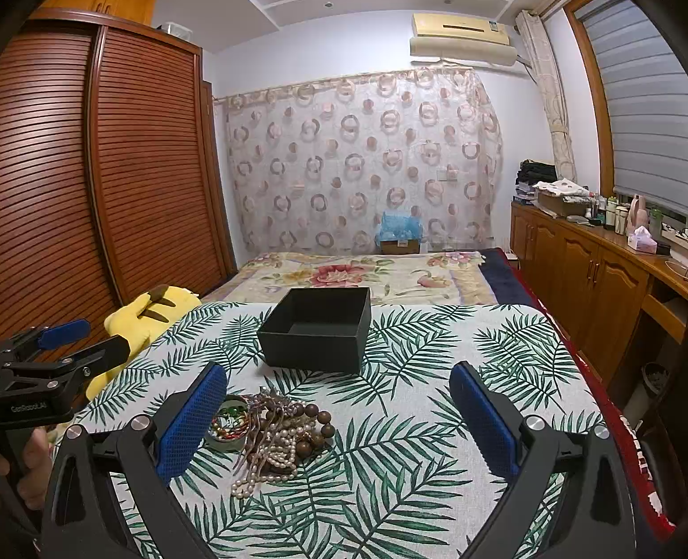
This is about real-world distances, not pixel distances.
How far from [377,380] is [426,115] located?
84.06 inches

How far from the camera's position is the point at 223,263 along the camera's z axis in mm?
1483

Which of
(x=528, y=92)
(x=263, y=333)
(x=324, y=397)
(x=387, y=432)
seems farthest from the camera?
(x=528, y=92)

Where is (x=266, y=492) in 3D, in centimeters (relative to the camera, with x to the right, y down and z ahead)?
(-6.7, 18.6, 18.0)

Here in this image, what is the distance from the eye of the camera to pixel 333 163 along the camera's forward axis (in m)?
2.068

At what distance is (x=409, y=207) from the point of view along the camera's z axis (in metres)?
2.123

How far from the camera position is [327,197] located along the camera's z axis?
7.160 ft

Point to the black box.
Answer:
[315, 329]

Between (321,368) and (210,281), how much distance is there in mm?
1240

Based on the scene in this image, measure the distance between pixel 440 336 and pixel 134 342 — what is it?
706mm

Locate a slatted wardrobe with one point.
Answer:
(95,188)

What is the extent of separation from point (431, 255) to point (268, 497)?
1406mm

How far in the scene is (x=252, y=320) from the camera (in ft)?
1.541

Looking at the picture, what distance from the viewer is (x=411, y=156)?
1960mm

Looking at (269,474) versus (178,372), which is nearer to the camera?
(269,474)

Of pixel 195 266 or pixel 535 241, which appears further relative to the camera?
pixel 535 241

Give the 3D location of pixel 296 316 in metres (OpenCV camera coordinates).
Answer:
(-0.077, 0.060, 0.437)

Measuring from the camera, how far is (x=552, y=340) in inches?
12.18

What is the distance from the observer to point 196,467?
19.7cm
